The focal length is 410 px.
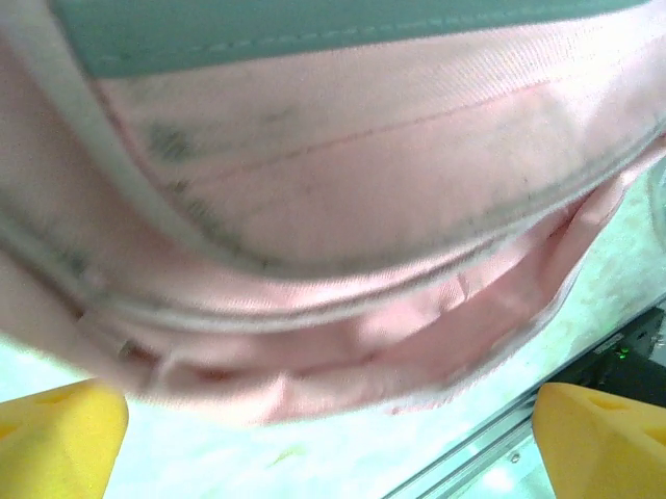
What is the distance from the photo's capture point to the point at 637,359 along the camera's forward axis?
0.381 metres

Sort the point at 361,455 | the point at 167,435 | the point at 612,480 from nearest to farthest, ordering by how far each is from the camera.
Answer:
the point at 612,480
the point at 167,435
the point at 361,455

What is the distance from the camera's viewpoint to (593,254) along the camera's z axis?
32.7cm

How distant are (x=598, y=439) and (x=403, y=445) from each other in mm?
233

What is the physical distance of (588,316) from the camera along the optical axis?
1.198 feet

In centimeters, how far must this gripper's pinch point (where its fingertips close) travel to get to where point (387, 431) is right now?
19.8

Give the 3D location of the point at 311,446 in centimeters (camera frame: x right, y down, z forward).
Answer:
(-0.8, 11.1, 23.5)

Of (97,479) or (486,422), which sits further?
(486,422)

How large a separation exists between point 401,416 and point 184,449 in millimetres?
142

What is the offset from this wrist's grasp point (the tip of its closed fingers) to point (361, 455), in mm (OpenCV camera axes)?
(22, 97, 170)

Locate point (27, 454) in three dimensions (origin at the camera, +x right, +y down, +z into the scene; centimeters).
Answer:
(-4.8, 3.3, 6.6)

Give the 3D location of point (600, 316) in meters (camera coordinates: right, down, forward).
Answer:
(0.257, 0.059, 0.378)

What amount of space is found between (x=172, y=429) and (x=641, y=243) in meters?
0.410

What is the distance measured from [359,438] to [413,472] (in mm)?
82

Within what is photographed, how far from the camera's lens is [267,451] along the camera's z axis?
0.714 ft

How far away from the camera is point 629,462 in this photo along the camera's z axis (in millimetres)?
67

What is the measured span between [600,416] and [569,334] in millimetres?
330

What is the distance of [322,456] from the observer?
24.3 cm

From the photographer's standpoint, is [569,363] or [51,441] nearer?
[51,441]

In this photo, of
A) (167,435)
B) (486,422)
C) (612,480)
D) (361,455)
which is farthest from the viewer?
(486,422)

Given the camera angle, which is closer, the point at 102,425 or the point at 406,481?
the point at 102,425

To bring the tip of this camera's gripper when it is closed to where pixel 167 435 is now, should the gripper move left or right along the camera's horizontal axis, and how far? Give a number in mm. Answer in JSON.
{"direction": "left", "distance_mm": 71}

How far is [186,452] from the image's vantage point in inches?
7.46

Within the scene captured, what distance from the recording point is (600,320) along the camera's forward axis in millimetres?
381

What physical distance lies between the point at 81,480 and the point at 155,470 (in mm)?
121

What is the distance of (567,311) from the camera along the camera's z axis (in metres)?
0.340

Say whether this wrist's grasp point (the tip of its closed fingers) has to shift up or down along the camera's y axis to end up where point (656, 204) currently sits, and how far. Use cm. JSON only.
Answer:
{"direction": "up", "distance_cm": 7.7}
